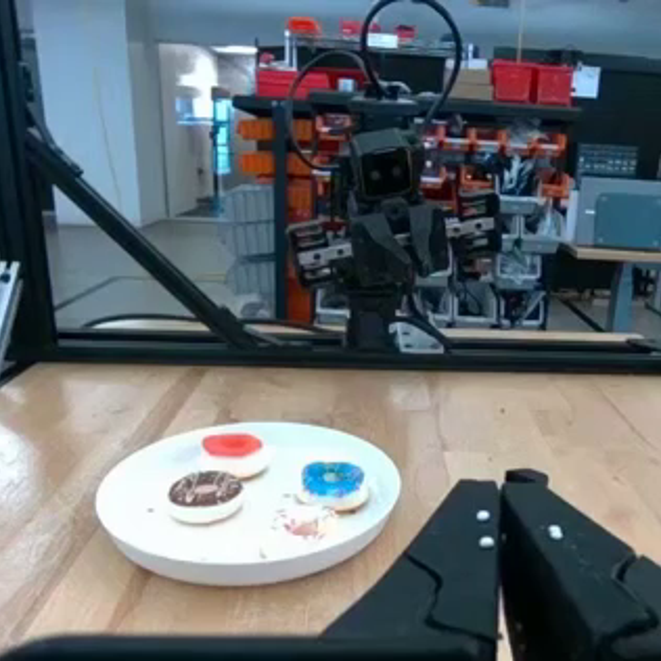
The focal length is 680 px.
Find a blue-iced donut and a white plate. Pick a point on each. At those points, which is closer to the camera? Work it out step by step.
Blue-iced donut: at (331, 480), depth ≈ 45.1 cm
White plate: at (229, 553), depth ≈ 37.6 cm
Depths: 37.6 < 45.1
Closer: white plate
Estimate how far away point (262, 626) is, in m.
0.352
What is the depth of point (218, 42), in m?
4.482
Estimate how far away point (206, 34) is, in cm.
446.6
